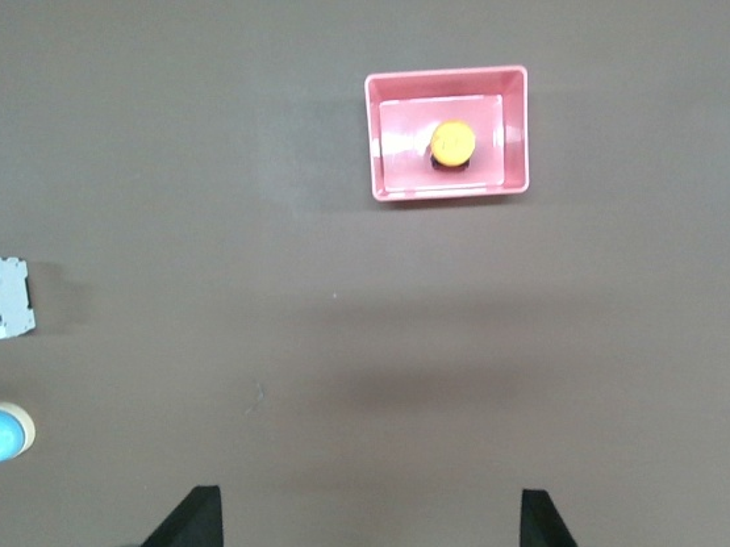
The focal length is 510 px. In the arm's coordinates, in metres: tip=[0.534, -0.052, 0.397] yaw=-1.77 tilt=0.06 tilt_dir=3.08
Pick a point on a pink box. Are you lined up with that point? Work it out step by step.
Pink box: at (408, 104)
Going straight down, the gripper lands at: (393, 308)
Offset right in the picture ≈ 0.018 m
Offset up in the picture ≈ 0.210 m
Picture right, in the arm's axes = (cos(yaw), sin(yaw)) = (cos(-1.77), sin(-1.77)) = (-0.198, -0.980)
Picture up, in the arm's axes = (-sin(yaw), cos(yaw)) = (0.980, -0.198)
Move = offset right * picture right + offset up * picture up = 0.018 * (-0.198, -0.980) + 0.210 * (0.980, -0.198) = (0.202, -0.059) m
Goal = tip + move = (0.534, -0.052) + (0.202, -0.059) = (0.736, -0.111) m
Length of the move = sqrt(0.202^2 + (-0.059)^2) = 0.210 m
Lined up (within 0.02 m)? 0.210 >= 0.02, so no
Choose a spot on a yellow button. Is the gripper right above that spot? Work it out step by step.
Yellow button: at (454, 138)
Going straight down, the gripper lands at: (393, 308)
Offset right in the picture ≈ 0.057 m
Offset up in the picture ≈ 0.163 m
Picture right, in the arm's axes = (cos(yaw), sin(yaw)) = (cos(-1.77), sin(-1.77)) = (-0.198, -0.980)
Picture up, in the arm's axes = (-sin(yaw), cos(yaw)) = (0.980, -0.198)
Move = offset right * picture right + offset up * picture up = 0.057 * (-0.198, -0.980) + 0.163 * (0.980, -0.198) = (0.148, -0.088) m
Goal = tip + move = (0.534, -0.052) + (0.148, -0.088) = (0.682, -0.140) m
Length of the move = sqrt(0.148^2 + (-0.088)^2) = 0.172 m
Lined up (within 0.02 m)? 0.172 >= 0.02, so no
